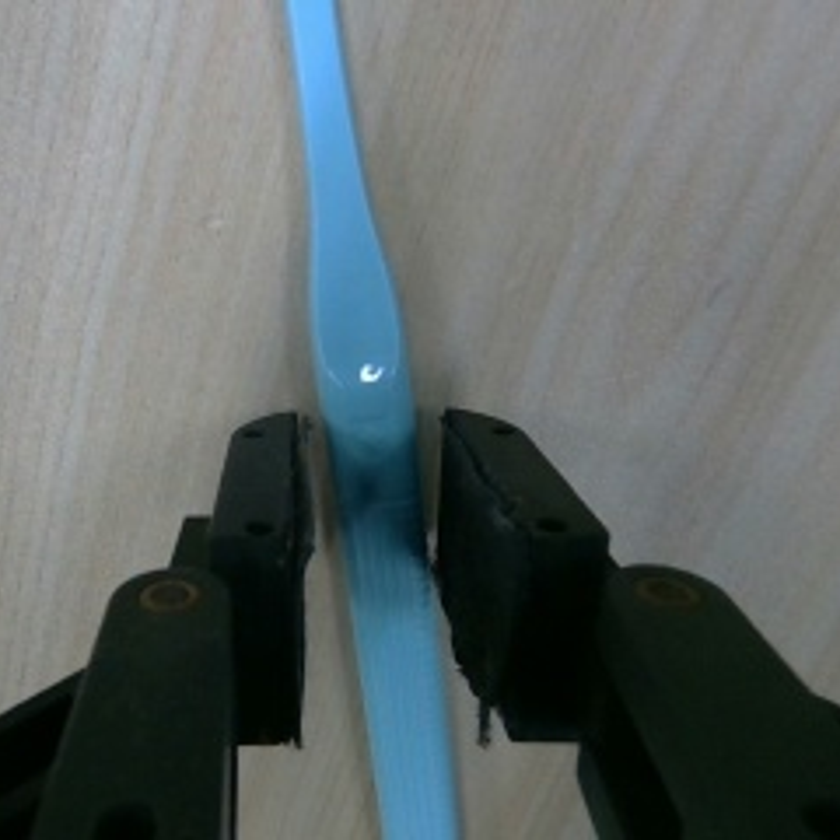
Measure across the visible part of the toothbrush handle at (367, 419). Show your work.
True size ~ 1.2 cm
Endpoints: (325, 426), (416, 413)
Size in the image = sqrt((416 - 325)**2 + (426 - 413)**2) = 92 px
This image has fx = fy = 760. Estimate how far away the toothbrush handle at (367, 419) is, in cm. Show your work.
Distance from the camera = focal length * true size / size in the image = 760 * 1.2 / 92 = 9.9 cm
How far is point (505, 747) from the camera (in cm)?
12.7
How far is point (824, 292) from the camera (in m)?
0.105
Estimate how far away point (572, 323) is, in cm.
10.6
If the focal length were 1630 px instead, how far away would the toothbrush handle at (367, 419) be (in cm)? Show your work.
Distance from the camera = focal length * true size / size in the image = 1630 * 1.2 / 92 = 21.3 cm
